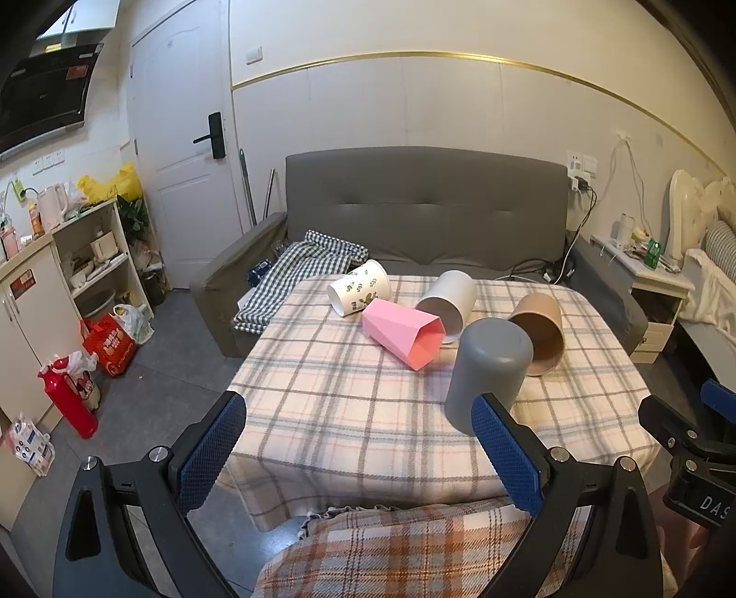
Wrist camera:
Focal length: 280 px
Q1. Of the grey sofa at pixel x=423, y=207 and the white cup at pixel x=449, y=304, which one is farther from the camera?
A1. grey sofa

Q2. How much greater is the camera distance to the leaf-patterned cup at pixel x=361, y=288 than to the plaid-covered table at pixel x=350, y=396, in millimetres?
A2. 109

Q3. Tell me how far into the scene the pink faceted cup at pixel x=405, y=338 sits, measured from the camera. Give it in millimetres.
A3. 314

Q4. distance from camera to the grey cup at pixel x=488, y=368, in millimetres?
A4. 206

Q5. Who is nearer to the camera, the spot at pixel x=333, y=455 or the brown cup at pixel x=541, y=331?
A5. spot at pixel x=333, y=455

Q6. Camera-to-spot at pixel x=170, y=506 range, in millimetres?
A6. 44

Q7. Estimate the distance between the camera and the spot at pixel x=592, y=366. Give it in millimetres.
A7. 296

